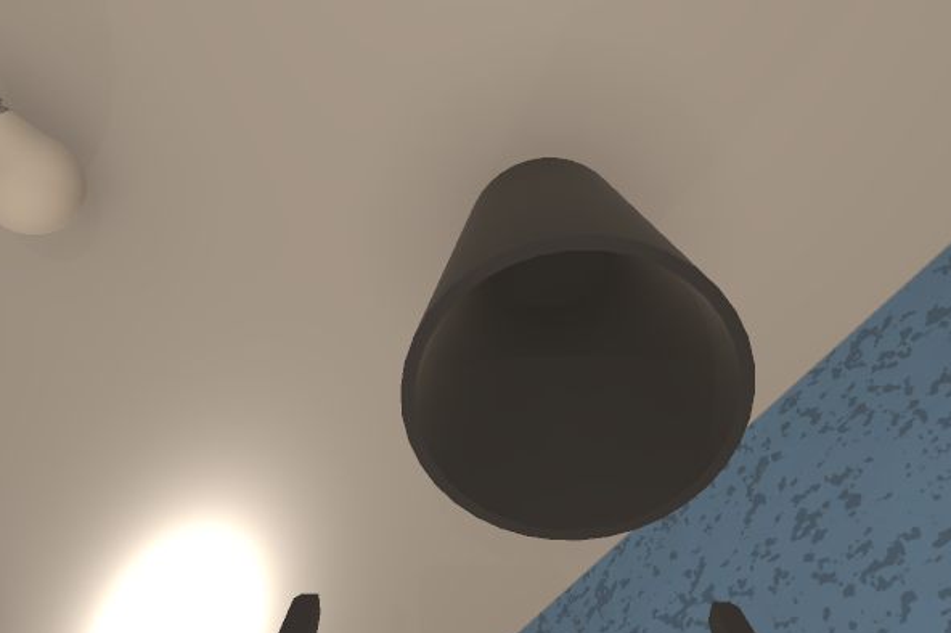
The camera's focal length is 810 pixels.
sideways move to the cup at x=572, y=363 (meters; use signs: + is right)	0.024
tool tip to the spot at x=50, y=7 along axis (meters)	0.159
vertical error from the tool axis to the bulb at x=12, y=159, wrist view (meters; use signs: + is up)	0.039
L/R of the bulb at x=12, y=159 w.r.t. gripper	left
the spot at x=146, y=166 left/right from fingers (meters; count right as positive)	-0.108
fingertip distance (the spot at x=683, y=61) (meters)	0.175
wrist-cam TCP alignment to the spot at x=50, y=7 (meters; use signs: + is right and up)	(-0.127, 0.076)
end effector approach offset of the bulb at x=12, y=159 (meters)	0.133
